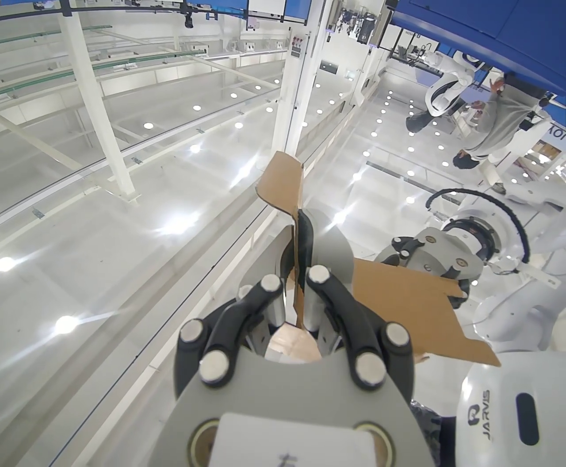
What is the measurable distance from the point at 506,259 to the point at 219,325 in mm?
334

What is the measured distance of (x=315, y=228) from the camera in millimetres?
107

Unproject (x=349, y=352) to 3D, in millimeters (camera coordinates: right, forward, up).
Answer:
(18, 62, -39)

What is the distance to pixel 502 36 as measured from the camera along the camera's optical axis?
1.858ft

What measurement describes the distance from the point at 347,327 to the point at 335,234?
4.9 centimetres

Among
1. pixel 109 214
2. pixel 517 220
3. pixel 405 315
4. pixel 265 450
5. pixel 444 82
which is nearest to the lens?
pixel 265 450

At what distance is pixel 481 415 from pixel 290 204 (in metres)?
0.463

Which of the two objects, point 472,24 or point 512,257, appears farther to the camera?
point 472,24

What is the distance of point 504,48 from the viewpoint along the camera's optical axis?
58.6 centimetres

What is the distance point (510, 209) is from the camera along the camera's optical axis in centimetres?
24.2

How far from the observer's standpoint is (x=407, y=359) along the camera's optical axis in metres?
0.061

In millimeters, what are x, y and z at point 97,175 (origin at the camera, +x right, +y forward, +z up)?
(-3120, 3223, 751)

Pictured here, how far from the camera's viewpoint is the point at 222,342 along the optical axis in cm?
6.4

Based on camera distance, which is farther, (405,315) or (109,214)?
(109,214)

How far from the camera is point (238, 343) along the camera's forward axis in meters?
0.066

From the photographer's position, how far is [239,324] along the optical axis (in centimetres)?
7.0

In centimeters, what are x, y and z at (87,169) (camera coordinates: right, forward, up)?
(-323.5, 314.0, 84.5)

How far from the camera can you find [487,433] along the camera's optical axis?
0.873ft

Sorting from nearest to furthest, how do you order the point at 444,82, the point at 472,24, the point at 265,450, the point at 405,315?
the point at 265,450, the point at 405,315, the point at 472,24, the point at 444,82

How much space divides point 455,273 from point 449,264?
0.040ft

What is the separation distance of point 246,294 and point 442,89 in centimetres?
236.6

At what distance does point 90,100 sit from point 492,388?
3.435 m
